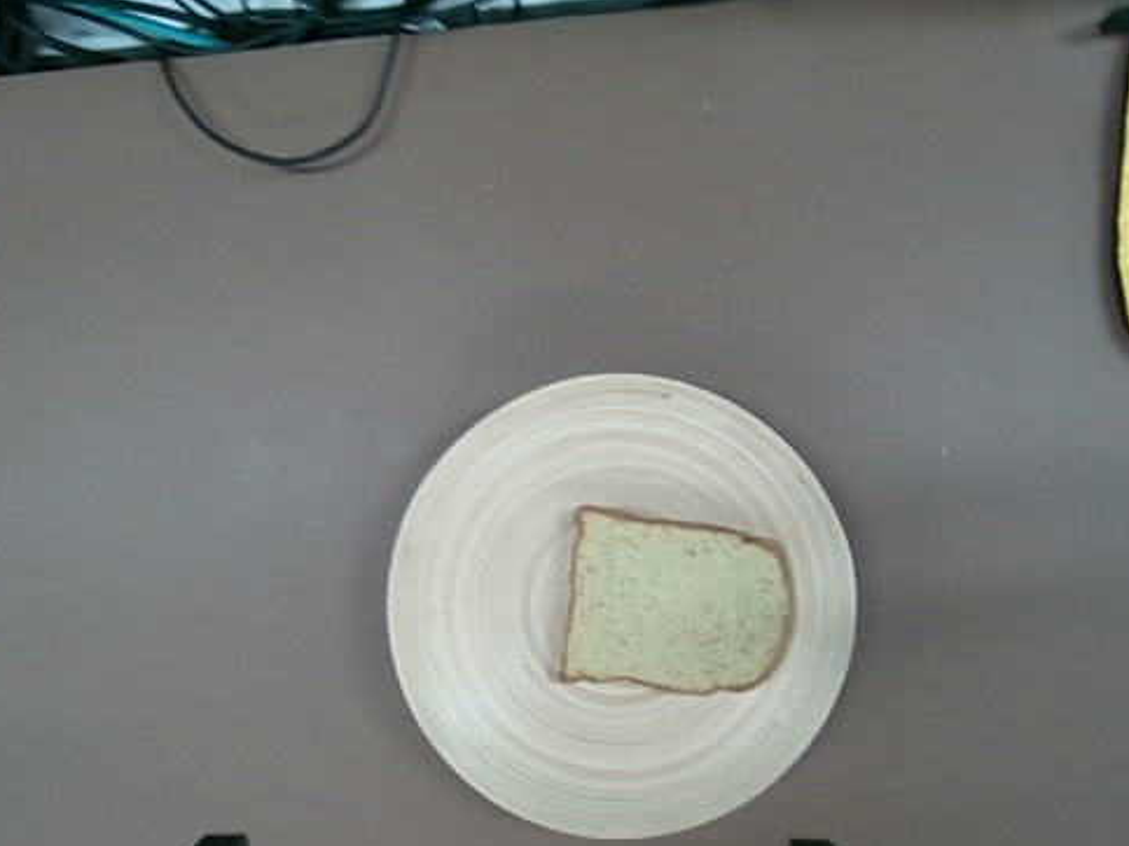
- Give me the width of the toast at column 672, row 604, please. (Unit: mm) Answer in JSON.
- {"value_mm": 143}
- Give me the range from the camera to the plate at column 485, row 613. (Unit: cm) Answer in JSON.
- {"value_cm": 61.2}
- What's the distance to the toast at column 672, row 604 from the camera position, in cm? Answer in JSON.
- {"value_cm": 59.5}
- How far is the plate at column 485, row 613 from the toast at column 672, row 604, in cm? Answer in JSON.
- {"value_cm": 12.5}
